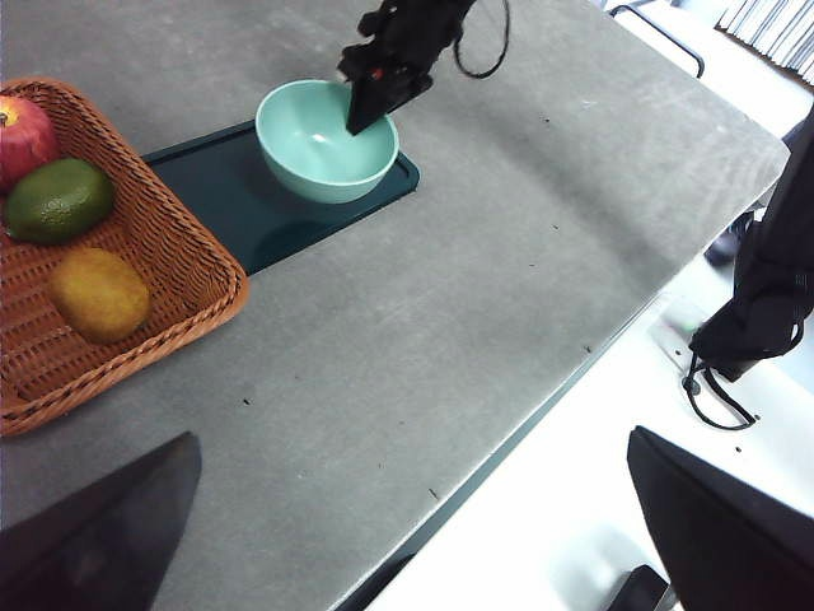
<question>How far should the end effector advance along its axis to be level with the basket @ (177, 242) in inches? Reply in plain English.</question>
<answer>Close to 13.2 in.</answer>
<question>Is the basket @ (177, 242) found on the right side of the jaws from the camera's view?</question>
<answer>no</answer>
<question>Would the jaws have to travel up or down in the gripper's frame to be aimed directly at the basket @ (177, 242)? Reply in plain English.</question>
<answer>It's down in the gripper's frame.</answer>
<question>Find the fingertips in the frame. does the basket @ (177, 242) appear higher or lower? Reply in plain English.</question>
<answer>The basket @ (177, 242) is higher in the frame.</answer>
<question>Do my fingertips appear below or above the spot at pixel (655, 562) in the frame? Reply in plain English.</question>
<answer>The fingertips appear above the spot at pixel (655, 562) in the frame.</answer>
